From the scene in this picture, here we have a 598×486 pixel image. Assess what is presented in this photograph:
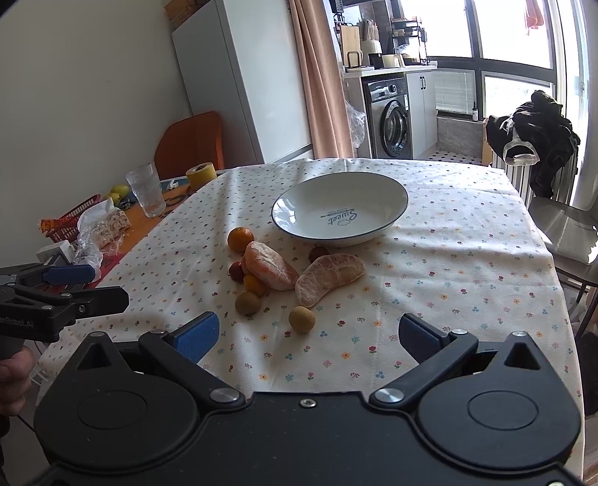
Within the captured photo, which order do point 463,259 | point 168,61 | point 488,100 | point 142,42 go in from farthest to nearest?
point 488,100, point 168,61, point 142,42, point 463,259

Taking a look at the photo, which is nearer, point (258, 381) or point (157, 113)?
point (258, 381)

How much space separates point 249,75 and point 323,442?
1.242 metres

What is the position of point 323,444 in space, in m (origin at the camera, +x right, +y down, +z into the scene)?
(0.004, 0.037, 0.042)

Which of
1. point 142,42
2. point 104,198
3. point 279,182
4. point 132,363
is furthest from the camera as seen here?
point 142,42

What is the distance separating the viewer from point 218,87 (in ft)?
3.665

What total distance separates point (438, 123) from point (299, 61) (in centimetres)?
191.4

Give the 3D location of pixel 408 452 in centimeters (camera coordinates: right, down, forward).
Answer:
(1.9, 3.8, 3.7)

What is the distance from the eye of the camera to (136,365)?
77mm

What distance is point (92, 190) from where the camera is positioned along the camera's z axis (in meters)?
1.104

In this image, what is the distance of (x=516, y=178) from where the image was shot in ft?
3.194

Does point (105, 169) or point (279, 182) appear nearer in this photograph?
point (279, 182)

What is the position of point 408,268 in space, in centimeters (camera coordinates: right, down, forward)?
(13.1, 3.1, 31.7)

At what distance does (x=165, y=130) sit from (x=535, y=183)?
6.055ft

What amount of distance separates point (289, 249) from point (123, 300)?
9.95 inches

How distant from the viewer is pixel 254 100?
1.079 metres

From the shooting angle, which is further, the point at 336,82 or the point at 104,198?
the point at 336,82

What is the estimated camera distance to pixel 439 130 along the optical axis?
8.025ft

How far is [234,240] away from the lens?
15.97 inches

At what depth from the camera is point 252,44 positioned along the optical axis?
0.965 meters

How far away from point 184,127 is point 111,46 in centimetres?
66.1

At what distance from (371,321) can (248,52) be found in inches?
45.86

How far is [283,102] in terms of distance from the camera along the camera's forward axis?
3.894 ft
